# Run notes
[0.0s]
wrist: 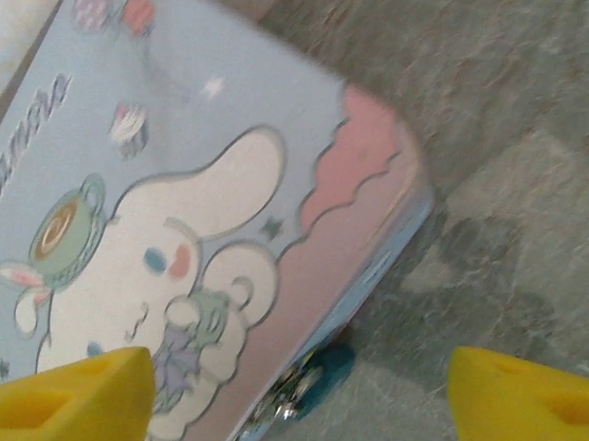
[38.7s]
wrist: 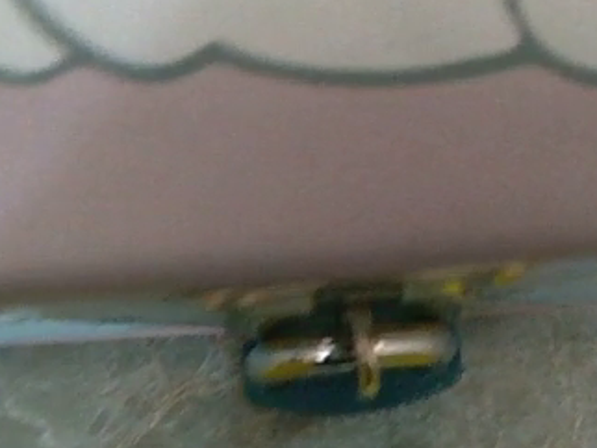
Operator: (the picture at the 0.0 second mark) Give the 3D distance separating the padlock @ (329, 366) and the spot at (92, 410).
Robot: 97 millimeters.
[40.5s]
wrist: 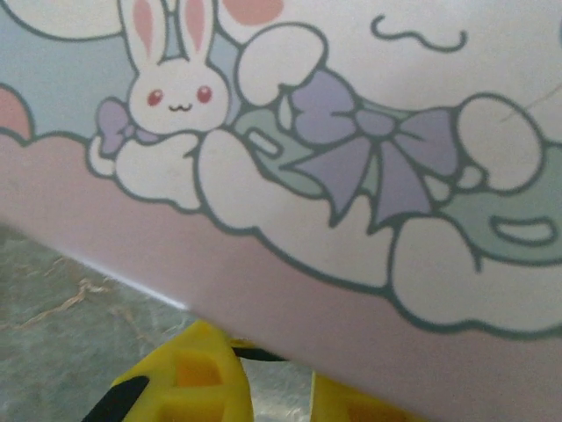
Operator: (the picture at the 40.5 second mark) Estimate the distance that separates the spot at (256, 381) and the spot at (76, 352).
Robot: 81 millimeters.
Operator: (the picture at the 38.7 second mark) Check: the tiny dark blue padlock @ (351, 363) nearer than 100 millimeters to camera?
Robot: Yes.
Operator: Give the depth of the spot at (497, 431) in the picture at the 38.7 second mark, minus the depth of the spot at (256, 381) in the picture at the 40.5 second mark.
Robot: -28 millimeters.
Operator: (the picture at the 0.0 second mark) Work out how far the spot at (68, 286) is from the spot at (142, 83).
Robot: 65 millimeters.
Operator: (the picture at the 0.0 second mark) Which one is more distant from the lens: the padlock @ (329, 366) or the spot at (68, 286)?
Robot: The padlock @ (329, 366).
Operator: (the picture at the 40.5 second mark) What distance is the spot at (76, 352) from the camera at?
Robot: 148 millimeters.
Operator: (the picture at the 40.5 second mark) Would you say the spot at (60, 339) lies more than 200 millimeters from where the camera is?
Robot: No.
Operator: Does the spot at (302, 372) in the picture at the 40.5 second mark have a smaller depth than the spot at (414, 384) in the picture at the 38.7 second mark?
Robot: No.
